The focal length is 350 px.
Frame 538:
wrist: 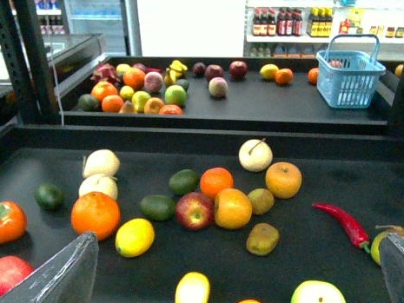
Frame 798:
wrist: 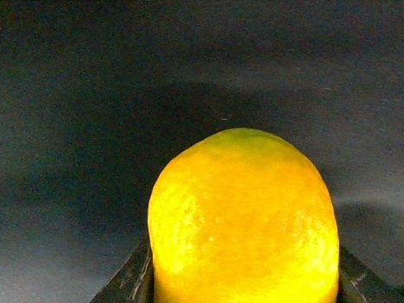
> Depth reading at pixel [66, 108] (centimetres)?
13.6
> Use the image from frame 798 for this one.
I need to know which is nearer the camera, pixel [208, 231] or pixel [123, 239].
pixel [208, 231]
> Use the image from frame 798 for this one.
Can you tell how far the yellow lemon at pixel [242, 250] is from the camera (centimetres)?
7.3
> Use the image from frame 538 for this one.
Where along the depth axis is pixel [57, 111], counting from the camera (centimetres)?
110.8
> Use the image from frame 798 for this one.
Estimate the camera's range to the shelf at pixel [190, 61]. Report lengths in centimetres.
13.9
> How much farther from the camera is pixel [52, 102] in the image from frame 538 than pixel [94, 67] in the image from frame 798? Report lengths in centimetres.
93.8
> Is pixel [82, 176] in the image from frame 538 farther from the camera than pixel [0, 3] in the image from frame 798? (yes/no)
yes
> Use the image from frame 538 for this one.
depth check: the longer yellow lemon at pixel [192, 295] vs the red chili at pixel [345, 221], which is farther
red chili
